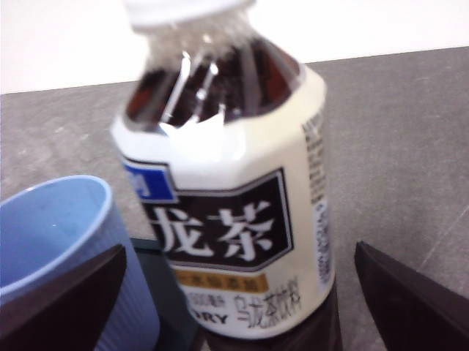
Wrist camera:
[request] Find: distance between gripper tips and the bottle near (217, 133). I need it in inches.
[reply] 2.5 in.
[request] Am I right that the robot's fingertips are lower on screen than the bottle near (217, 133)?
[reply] Yes.
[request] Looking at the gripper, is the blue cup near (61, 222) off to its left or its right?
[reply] Left.
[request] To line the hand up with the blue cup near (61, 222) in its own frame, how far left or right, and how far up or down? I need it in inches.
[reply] Left by 4.3 in / down by 1.1 in.
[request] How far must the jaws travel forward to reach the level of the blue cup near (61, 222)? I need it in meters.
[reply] 0.074 m.
